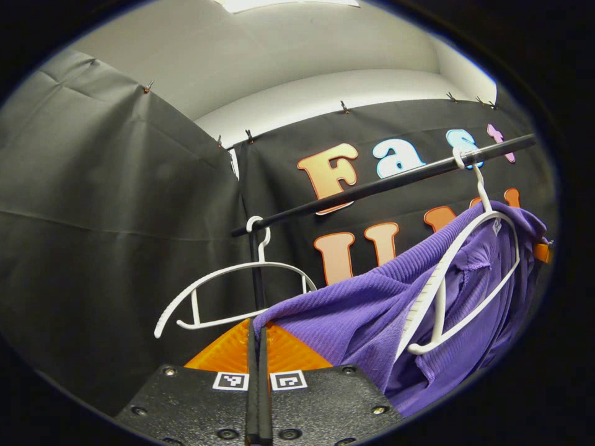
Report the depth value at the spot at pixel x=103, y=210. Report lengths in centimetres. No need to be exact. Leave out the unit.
24

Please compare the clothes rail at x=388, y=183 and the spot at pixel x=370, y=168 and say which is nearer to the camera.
clothes rail at x=388, y=183

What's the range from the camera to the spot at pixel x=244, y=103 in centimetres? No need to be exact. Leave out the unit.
170

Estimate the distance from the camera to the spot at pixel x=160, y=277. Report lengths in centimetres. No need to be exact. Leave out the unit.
35

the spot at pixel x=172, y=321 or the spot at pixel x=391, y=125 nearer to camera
spot at pixel x=172, y=321

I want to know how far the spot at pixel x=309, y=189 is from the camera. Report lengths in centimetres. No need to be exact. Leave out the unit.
81

